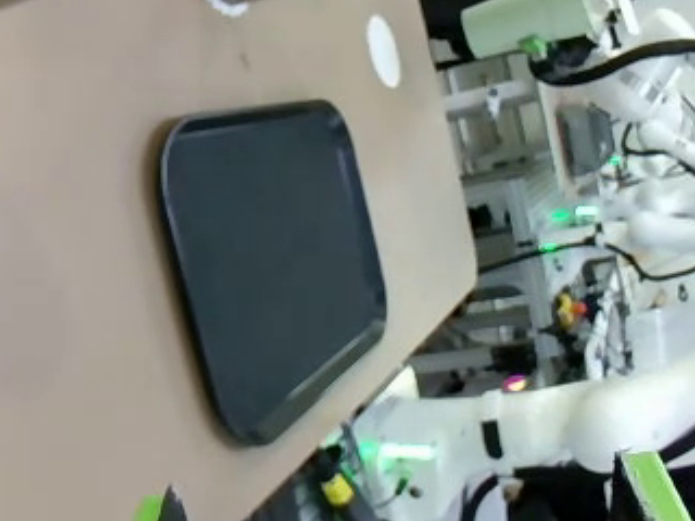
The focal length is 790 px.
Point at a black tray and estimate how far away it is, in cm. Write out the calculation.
Location: (266, 215)
Edges: (242, 112), (309, 406)
Span in pixels = √((309 − 242)² + (406 − 112)²) = 302 px
Actual span ≈ 26.1 cm
Depth = focal length × actual span ÷ span in pixels = 790 × 26.1 ÷ 302 = 68.3 cm
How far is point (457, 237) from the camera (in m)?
1.176
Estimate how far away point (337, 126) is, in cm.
84.1
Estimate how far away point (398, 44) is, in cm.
109.1
